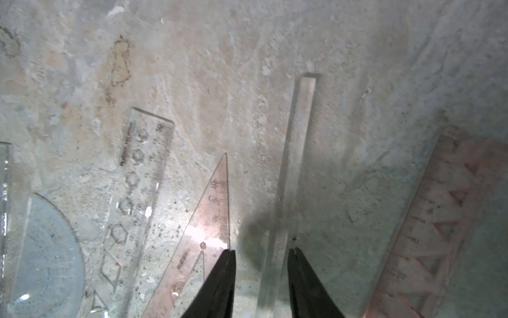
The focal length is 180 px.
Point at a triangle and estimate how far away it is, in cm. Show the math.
Pixel: (445, 228)
Endpoints: (445, 221), (447, 241)
Size in the image = sqrt((447 - 445)^2 + (241 - 221)^2) = 20 px
Real size: about 1.0 cm
Distance from the camera = focal length * real size / size in the image = 180 * 1.0 / 20 = 9.0 cm
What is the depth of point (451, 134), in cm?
9.3
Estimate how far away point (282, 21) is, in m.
0.10
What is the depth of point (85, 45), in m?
0.11
